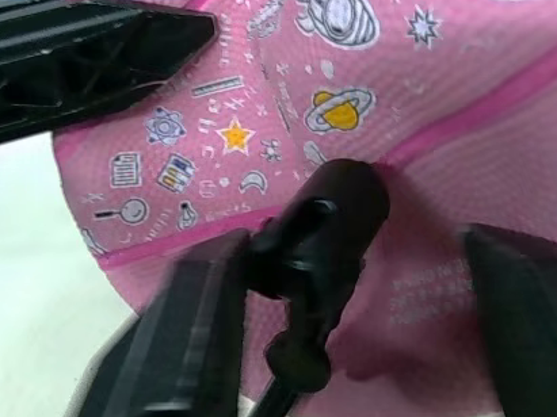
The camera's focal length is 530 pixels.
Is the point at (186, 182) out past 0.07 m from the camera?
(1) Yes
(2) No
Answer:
1
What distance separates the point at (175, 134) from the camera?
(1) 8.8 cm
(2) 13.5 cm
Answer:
2
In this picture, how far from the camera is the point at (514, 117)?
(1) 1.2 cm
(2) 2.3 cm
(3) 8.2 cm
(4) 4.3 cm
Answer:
3
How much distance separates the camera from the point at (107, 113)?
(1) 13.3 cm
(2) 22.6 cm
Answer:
1
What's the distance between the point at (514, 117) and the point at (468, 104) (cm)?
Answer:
0.7 cm
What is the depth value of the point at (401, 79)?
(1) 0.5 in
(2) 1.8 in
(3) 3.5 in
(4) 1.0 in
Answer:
3
